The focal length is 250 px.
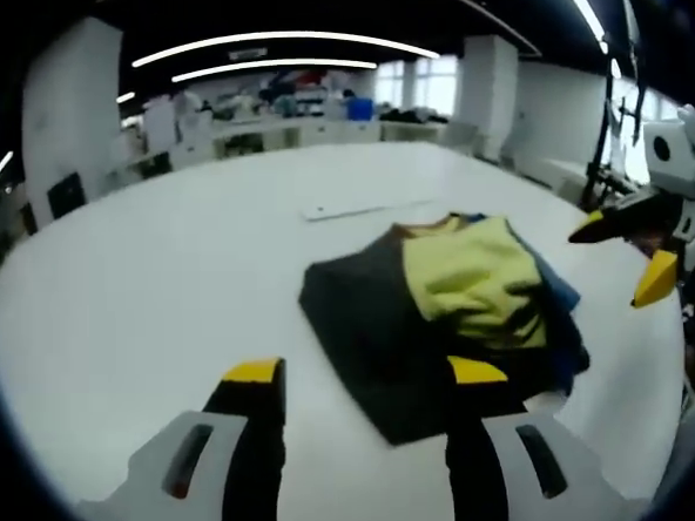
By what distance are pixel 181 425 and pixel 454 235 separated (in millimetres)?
244

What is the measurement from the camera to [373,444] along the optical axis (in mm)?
121

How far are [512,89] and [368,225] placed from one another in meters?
4.68

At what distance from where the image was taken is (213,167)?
26.83 inches

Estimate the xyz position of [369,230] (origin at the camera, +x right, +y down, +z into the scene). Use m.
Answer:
(0.029, -0.041, 0.336)

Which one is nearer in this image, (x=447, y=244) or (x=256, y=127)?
(x=447, y=244)

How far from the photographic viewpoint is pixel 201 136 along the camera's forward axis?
5.288ft

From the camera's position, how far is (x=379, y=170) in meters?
0.59

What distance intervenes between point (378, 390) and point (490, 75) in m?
4.63

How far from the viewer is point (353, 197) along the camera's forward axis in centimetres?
43.3

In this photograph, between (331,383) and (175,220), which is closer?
(331,383)

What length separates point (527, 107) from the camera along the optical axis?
10.051ft

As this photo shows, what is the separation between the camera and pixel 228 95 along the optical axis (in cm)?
442.5

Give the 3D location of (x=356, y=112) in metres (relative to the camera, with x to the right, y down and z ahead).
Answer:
(0.071, -1.512, 2.225)

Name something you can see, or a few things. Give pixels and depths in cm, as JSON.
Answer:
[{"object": "large white table", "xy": [153, 273], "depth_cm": 25.0}, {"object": "blue box", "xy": [361, 108], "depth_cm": 220.6}]

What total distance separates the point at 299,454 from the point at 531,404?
0.16m

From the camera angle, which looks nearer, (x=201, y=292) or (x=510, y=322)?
(x=510, y=322)

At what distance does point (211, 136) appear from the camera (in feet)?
5.33
